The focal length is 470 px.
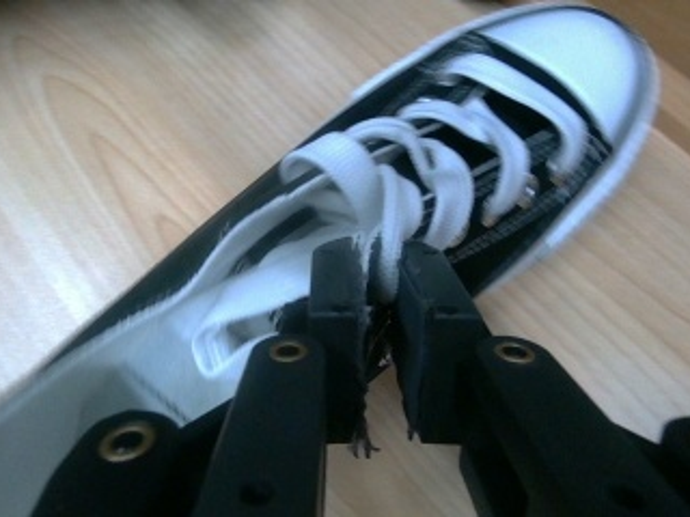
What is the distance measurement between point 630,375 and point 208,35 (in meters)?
0.224

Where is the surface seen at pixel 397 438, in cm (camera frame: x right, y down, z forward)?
(1.8, 6.1, 16.0)

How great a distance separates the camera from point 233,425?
56 millimetres

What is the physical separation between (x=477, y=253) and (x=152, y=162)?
0.438 feet

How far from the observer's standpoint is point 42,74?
20.1 cm

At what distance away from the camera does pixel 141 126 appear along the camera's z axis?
19.5cm

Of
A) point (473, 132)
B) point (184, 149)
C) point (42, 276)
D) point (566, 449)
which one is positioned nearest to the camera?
point (566, 449)

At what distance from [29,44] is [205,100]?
0.290ft

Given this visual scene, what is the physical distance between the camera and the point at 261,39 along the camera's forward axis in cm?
21.4

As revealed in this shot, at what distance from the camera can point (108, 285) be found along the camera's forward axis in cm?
17.2

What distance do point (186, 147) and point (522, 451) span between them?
17.6cm

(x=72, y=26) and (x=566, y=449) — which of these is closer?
(x=566, y=449)

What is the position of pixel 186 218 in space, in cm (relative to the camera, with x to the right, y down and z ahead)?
(-6.2, -1.6, 18.2)

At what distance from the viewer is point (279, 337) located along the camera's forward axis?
0.244 ft

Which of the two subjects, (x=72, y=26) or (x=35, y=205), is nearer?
(x=35, y=205)

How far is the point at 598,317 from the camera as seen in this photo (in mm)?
178

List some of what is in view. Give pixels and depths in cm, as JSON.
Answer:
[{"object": "black-and-white sneaker", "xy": [520, 89], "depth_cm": 14.1}]

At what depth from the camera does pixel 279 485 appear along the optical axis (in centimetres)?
4.8
